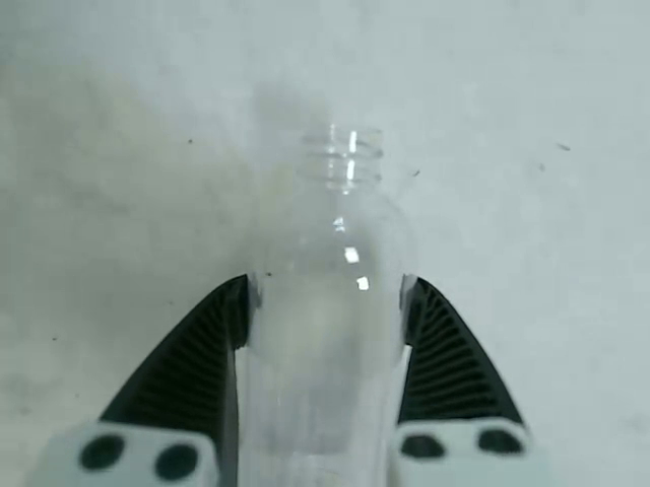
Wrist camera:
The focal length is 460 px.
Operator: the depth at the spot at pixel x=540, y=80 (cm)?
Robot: 12.7 cm
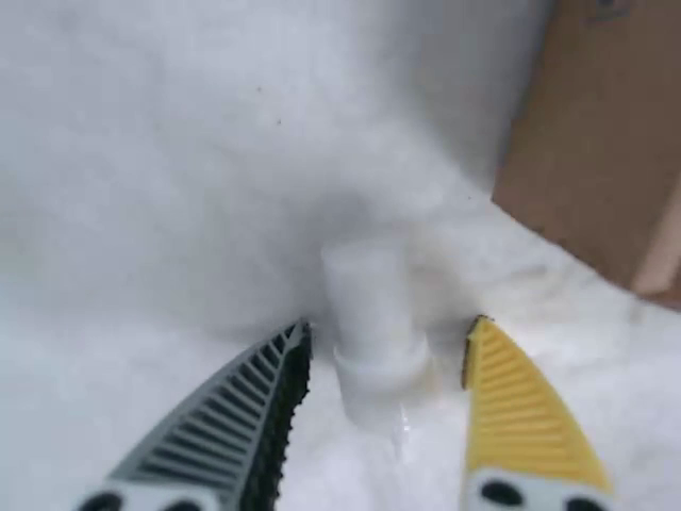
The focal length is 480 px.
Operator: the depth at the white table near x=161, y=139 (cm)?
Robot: 10.8 cm
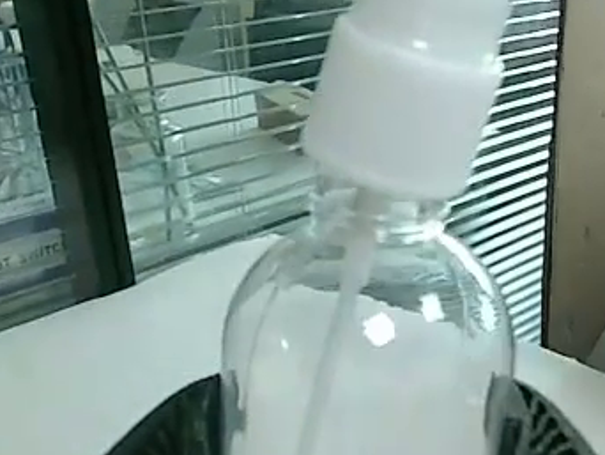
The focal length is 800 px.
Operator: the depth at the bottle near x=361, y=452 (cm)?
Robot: 11.0 cm
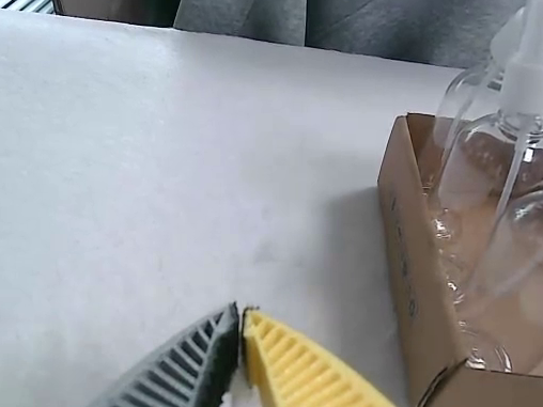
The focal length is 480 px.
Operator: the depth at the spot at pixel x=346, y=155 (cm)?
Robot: 32.6 cm
